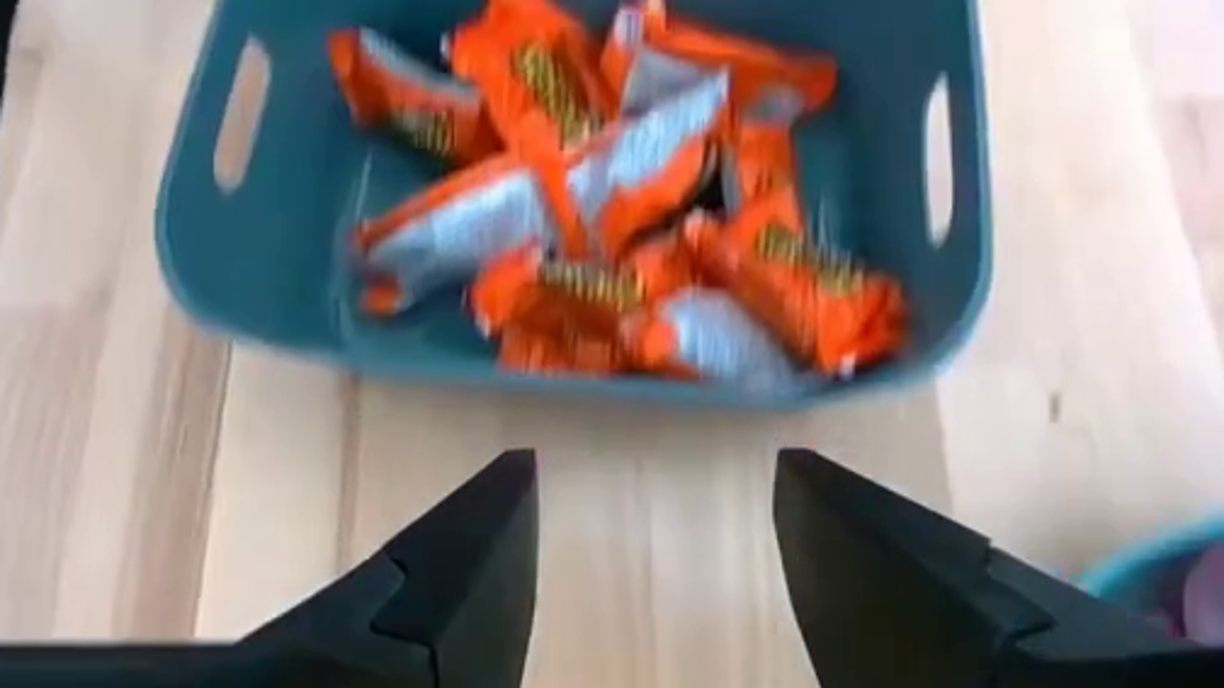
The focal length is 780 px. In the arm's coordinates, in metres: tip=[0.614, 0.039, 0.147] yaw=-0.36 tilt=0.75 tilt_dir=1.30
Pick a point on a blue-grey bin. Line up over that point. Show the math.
Blue-grey bin: at (584, 166)
Spot straight below the gripper: (661, 576)
Offset right in the image ≈ -0.022 m
Offset up in the image ≈ 0.120 m
Image right, in the arm's axes = (cos(yaw), sin(yaw)) = (cos(-0.36), sin(-0.36)) = (0.936, -0.352)
Image up, in the arm's axes = (-sin(yaw), cos(yaw)) = (0.352, 0.936)
Move = offset right × image right + offset up × image up = -0.022 × (0.936, -0.352) + 0.120 × (0.352, 0.936) = (0.022, 0.120) m
Target = tip + move = (0.614, 0.039) + (0.022, 0.120) = (0.636, 0.159) m
Distance to move = √(0.022² + 0.120²) = 0.122 m
Lined up before the move (within 0.02 m)? 0.122 ≥ 0.02, so no
